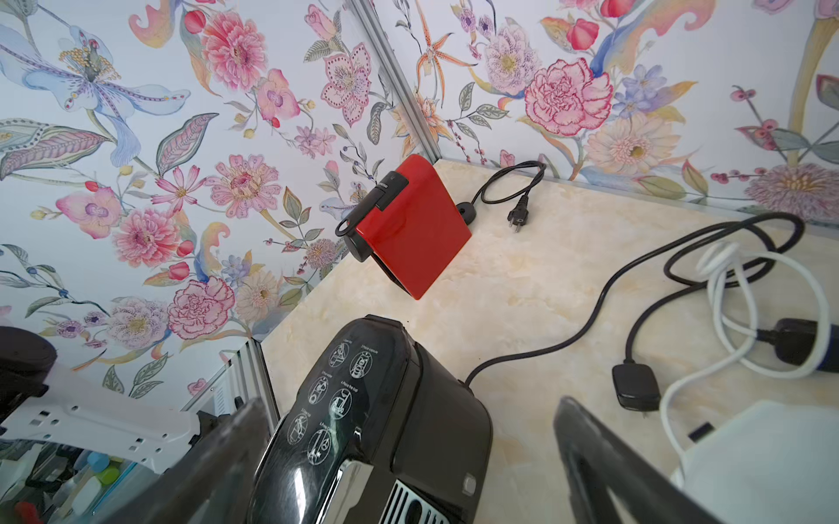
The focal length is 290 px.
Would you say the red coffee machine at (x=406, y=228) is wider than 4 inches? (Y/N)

Y.

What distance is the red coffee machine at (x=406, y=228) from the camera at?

21.1 inches.

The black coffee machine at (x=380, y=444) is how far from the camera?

9.0 inches.

